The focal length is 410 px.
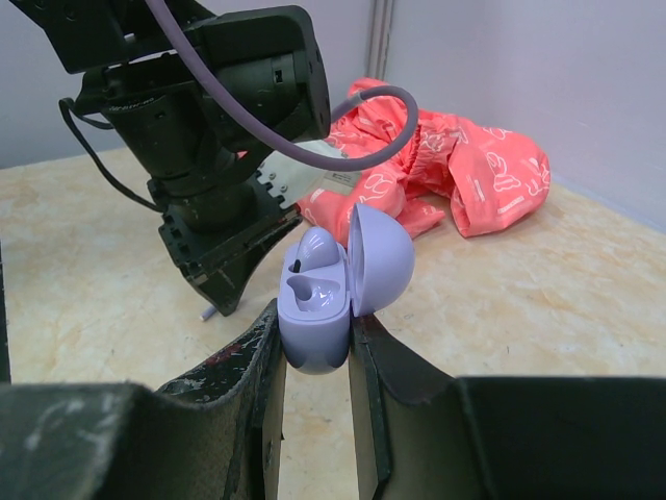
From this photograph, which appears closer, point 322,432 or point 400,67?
point 322,432

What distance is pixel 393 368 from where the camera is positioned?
0.282ft

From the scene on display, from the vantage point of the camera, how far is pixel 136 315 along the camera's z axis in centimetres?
36.6

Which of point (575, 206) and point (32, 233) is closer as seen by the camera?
point (32, 233)

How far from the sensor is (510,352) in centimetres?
35.7

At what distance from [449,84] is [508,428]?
2.708ft

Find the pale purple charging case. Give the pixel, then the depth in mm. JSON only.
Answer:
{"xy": [314, 313], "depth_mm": 109}

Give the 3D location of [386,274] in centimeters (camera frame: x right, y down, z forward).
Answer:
(1.4, 0.5, 10.7)

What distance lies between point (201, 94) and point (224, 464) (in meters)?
0.20

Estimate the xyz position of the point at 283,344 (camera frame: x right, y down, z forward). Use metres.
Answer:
(-0.014, 0.025, 0.113)

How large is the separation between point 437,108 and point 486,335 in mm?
565

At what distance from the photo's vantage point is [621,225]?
53.7cm

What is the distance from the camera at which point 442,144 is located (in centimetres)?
48.0

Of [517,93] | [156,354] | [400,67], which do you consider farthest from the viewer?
[400,67]

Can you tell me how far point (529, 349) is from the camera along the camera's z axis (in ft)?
1.18

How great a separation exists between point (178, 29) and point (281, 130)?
67mm

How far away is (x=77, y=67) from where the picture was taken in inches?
7.75

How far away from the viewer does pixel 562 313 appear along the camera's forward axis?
1.313 ft
